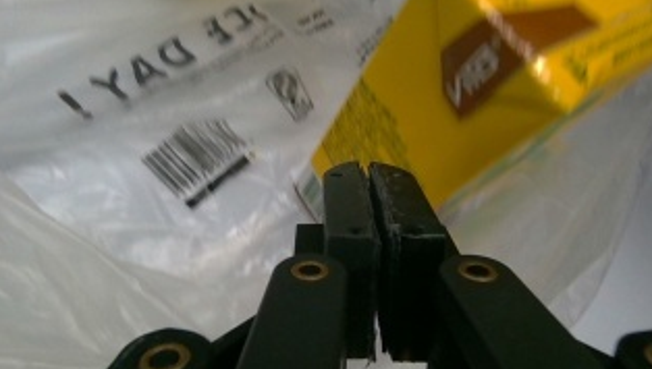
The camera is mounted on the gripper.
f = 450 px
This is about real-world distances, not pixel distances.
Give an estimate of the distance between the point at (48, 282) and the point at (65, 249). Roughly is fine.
0.01 meters

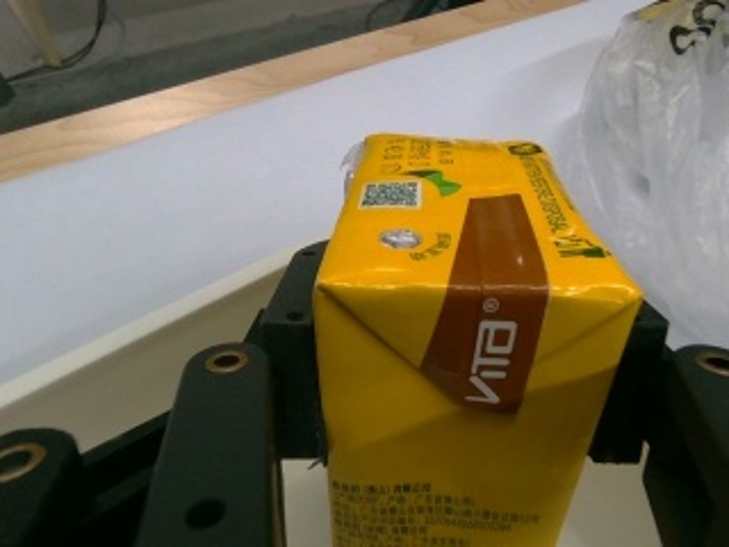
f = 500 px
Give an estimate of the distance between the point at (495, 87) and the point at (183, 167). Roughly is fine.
0.20 meters

